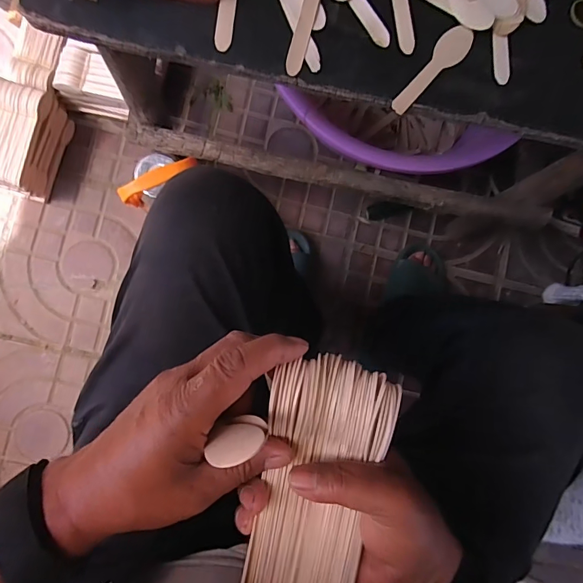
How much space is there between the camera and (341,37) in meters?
0.41

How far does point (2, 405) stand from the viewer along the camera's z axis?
2.464 feet

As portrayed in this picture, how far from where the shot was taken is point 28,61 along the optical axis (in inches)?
28.77

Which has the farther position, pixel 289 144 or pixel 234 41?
pixel 289 144

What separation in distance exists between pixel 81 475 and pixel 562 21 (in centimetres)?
57.7

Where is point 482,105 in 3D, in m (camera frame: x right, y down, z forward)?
(0.187, -0.182, 0.410)

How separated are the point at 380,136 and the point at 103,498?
0.80 m

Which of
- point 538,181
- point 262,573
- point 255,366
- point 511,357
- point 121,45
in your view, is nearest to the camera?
point 255,366

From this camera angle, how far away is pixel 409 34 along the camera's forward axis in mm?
407

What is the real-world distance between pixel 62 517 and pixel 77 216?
2.274ft

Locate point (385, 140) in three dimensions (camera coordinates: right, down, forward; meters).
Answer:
(0.188, -0.302, 0.837)

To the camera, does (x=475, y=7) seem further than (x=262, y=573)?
Yes

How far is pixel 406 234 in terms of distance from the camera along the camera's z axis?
2.832 feet

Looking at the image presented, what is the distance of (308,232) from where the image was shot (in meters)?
0.84

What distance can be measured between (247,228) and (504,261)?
710mm

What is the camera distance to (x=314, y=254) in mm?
835

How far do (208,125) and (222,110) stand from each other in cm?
4.3

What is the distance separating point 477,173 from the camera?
87.2cm

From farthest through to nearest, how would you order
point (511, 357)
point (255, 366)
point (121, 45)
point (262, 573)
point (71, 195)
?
point (71, 195) → point (121, 45) → point (511, 357) → point (262, 573) → point (255, 366)

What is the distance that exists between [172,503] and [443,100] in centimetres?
41.1

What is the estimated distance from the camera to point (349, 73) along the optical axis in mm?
402

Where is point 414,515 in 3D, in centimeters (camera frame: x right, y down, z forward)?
(6.6, 12.1, 22.5)

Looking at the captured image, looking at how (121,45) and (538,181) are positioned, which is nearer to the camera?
(121,45)
